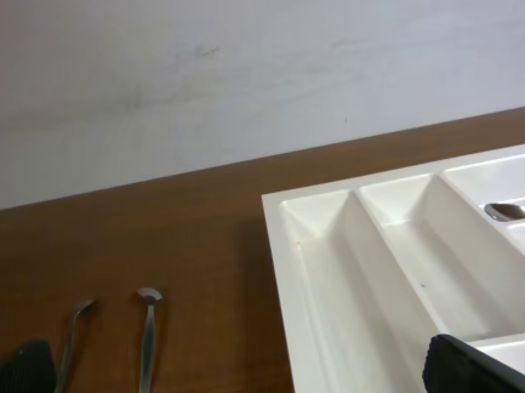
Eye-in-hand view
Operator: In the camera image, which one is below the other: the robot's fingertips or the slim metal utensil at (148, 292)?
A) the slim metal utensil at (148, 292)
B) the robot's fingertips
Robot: B
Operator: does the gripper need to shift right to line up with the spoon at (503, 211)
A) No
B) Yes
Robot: B
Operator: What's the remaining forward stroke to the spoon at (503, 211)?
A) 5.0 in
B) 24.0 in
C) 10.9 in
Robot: C
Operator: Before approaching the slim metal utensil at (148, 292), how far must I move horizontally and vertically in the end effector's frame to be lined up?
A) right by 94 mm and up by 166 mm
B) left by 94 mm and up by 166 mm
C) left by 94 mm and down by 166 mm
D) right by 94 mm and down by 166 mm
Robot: C
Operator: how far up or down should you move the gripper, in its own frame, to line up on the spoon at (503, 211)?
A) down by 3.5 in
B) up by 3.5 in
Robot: A
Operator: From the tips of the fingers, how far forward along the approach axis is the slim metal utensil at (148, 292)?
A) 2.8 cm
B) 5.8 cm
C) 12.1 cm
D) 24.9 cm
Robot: D
